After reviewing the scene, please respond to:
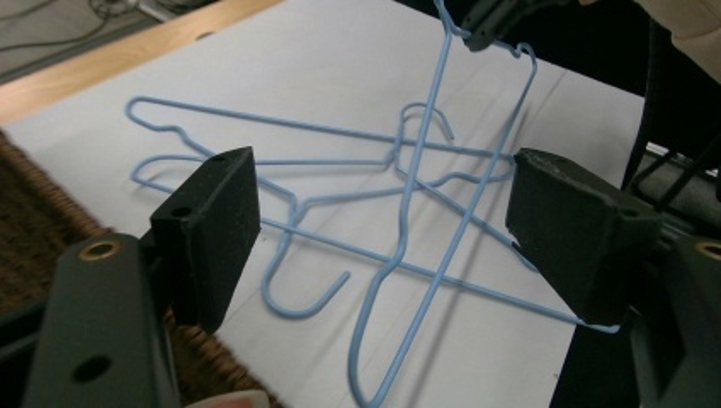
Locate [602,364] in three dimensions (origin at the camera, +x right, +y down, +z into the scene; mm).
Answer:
(176, 117, 266)

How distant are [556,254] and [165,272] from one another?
0.288 feet

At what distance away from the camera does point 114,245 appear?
0.072 metres

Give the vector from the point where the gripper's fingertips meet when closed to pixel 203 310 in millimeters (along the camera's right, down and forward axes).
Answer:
(-39, 28, -28)

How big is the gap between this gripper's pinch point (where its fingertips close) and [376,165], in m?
0.247

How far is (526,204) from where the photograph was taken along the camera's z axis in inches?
3.90

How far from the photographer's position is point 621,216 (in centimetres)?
7.1

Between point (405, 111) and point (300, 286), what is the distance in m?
0.231

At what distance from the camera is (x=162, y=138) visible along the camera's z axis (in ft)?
1.143

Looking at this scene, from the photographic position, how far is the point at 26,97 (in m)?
0.388

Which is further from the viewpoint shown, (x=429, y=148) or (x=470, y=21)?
(x=429, y=148)

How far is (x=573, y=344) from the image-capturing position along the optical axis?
10.76 inches

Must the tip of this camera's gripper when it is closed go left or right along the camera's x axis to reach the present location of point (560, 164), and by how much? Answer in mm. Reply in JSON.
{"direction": "right", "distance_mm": 47}

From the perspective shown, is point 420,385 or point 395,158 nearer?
point 420,385

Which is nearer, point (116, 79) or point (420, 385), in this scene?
point (420, 385)

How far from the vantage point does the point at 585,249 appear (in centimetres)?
7.9

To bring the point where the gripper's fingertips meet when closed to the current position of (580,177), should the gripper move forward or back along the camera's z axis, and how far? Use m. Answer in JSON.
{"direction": "back", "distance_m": 0.023}

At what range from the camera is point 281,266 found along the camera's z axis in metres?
0.278

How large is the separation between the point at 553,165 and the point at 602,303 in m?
0.034

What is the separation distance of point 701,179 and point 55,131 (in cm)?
175.6

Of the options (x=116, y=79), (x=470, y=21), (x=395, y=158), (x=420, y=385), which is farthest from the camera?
(x=116, y=79)

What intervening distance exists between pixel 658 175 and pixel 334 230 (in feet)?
4.620

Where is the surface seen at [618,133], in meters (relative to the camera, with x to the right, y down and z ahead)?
(0.294, -0.081, 0.418)

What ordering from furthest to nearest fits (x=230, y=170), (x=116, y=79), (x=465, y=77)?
(x=465, y=77)
(x=116, y=79)
(x=230, y=170)

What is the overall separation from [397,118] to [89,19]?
194.8 centimetres

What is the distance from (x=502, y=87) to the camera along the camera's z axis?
454 mm

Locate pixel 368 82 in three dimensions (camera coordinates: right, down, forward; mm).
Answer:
(9, -144, 436)
